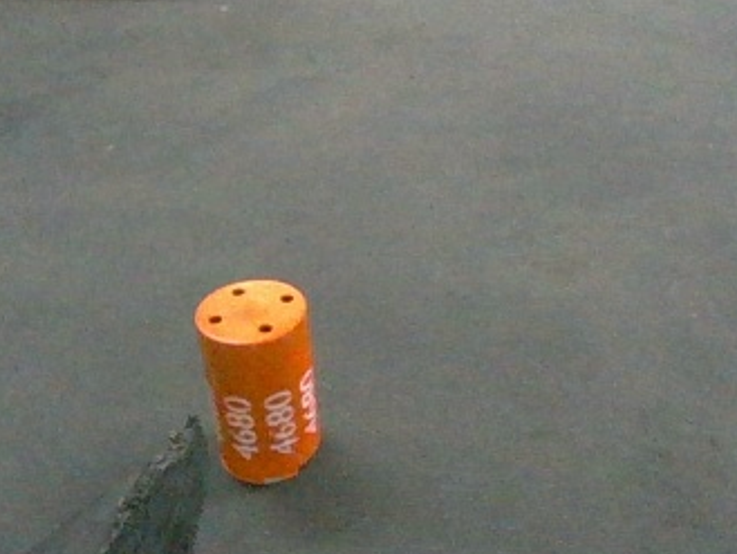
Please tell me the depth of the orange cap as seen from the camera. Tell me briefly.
36.3 centimetres, roughly.
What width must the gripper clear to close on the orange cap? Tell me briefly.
Approximately 4.3 centimetres.
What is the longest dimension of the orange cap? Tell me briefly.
I make the orange cap about 8.9 centimetres.
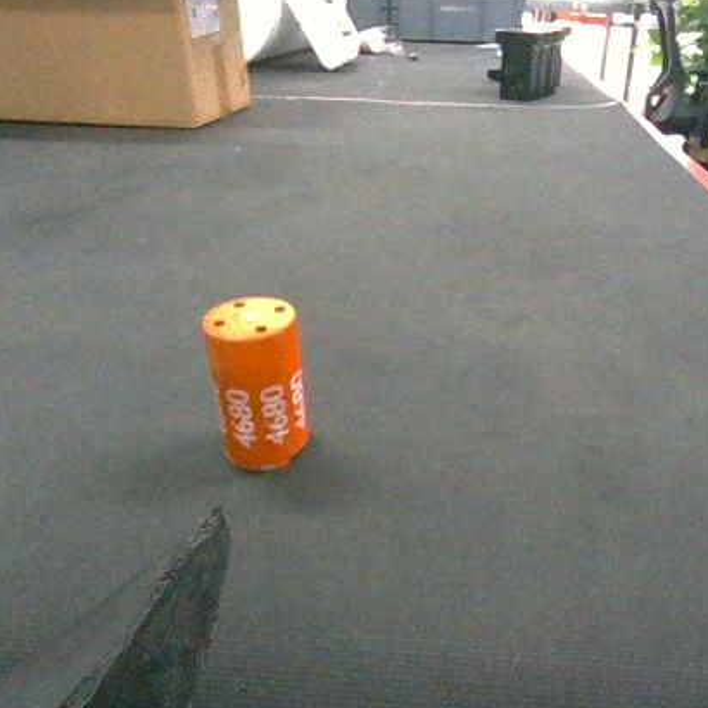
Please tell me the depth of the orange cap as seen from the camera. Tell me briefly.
33.8 centimetres, roughly.
